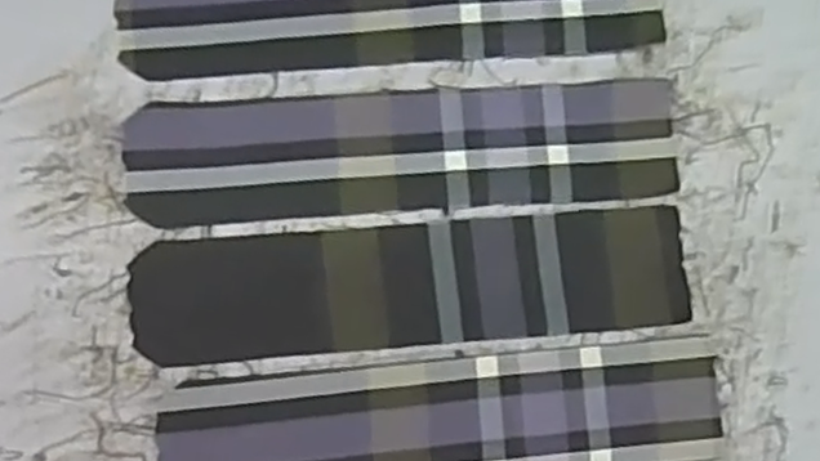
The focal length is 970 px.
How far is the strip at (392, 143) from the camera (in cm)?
25.1
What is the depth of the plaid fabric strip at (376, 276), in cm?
24.9
